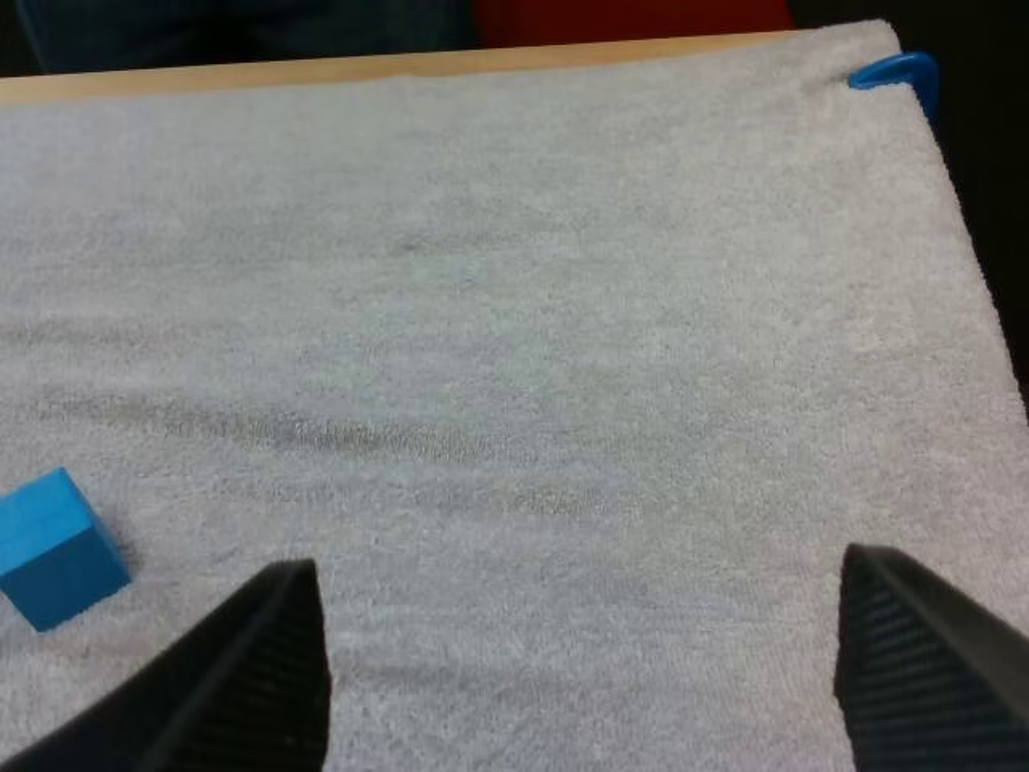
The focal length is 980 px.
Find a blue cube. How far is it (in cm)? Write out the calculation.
Position in the image: (58, 555)
Endpoints: (14, 493), (82, 609)
Apparent span = sqrt((82 - 14)^2 + (609 - 493)^2) = 134 px
Actual span: about 5.3 cm
Distance = focal length * actual span / apparent span = 980 * 5.3 / 134 = 38.8 cm
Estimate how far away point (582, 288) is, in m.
0.50
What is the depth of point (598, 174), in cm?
56.9
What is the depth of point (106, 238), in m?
0.57
